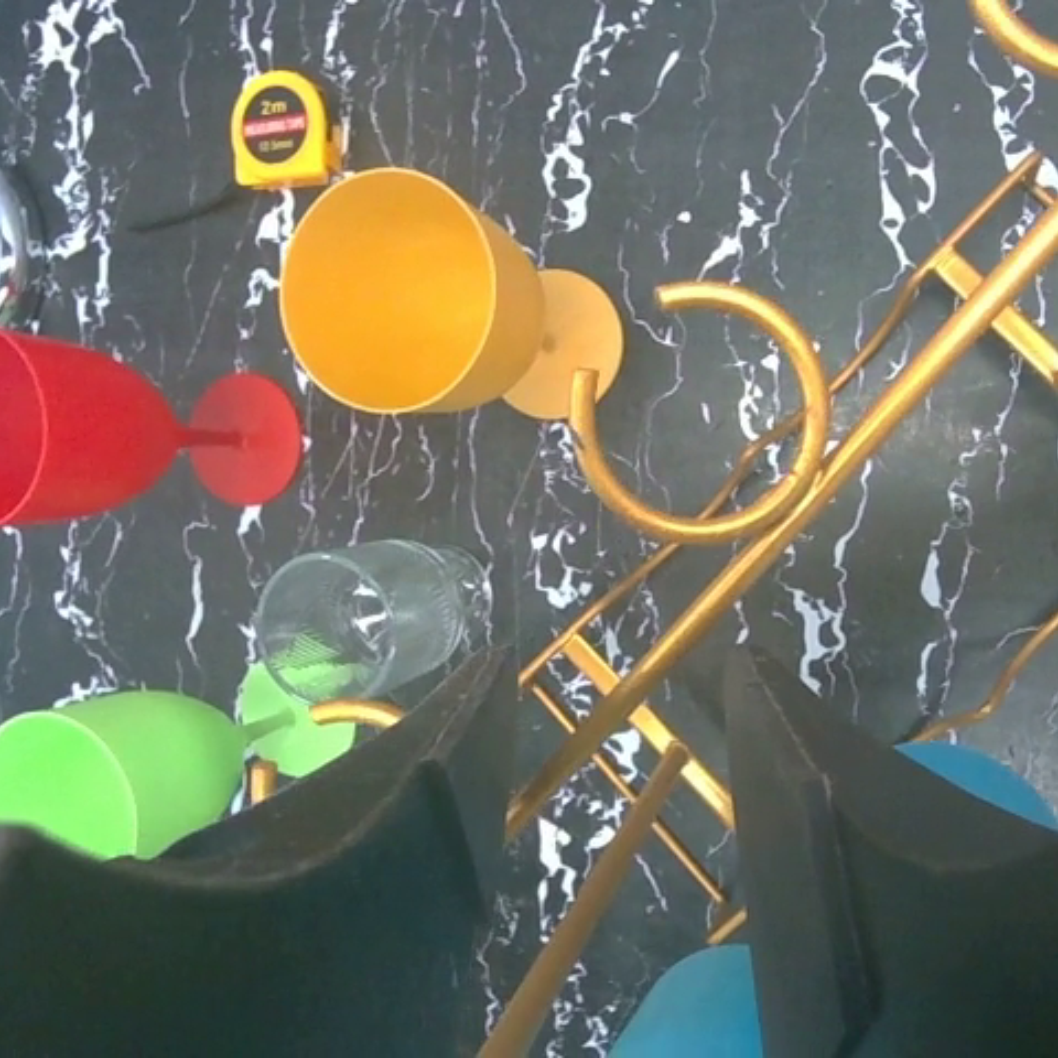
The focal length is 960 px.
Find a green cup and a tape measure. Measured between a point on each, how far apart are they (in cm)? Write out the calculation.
Green cup: pixel (56, 765), depth ≈ 42.1 cm
Tape measure: pixel (283, 131), depth ≈ 49.5 cm
Offset across the image ≈ 32.2 cm
Depth offset = 49.5 − 42.1 = 7.4 cm
Straight-line distance = √(offset across the image² + depth offset²) = √(32.2² + 7.4²) = 33.0 cm
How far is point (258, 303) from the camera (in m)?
0.529
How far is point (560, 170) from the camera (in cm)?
47.8
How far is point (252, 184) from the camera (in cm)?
50.8
